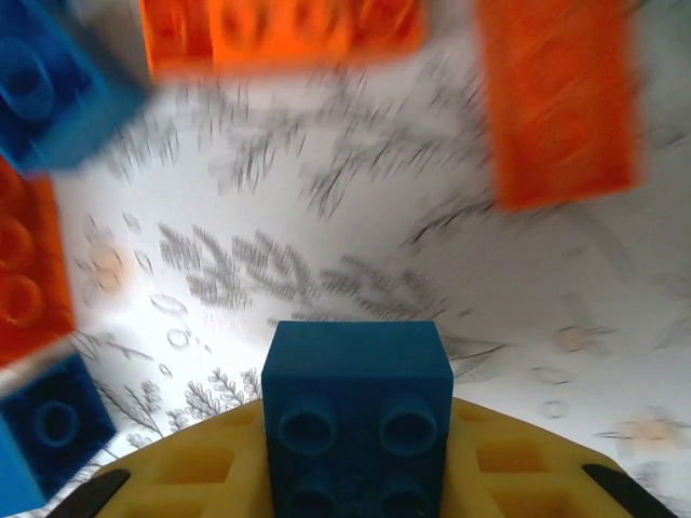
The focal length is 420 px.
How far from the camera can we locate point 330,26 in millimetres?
92

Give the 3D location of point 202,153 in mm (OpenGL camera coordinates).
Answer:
(-41, 30, -119)

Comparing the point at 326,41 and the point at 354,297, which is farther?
the point at 354,297

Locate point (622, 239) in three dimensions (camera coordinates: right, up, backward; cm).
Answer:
(7.6, 0.5, -11.6)

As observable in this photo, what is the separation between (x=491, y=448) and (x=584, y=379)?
0.071 m

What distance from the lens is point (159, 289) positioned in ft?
0.420

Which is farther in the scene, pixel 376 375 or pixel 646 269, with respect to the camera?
pixel 646 269

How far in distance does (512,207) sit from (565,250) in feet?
0.088

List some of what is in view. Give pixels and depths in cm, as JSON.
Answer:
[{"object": "blue brick", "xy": [356, 416], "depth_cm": 7.1}]

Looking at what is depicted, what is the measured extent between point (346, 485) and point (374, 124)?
0.284 feet

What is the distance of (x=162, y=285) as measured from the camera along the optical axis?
12.8 centimetres

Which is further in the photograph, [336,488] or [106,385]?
[106,385]

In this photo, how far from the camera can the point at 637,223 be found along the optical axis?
0.114 meters

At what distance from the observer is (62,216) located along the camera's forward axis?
0.126 meters

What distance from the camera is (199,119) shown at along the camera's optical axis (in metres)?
0.117

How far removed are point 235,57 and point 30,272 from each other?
3.33 inches

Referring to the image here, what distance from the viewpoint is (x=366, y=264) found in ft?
0.400

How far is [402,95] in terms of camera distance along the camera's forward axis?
0.368ft
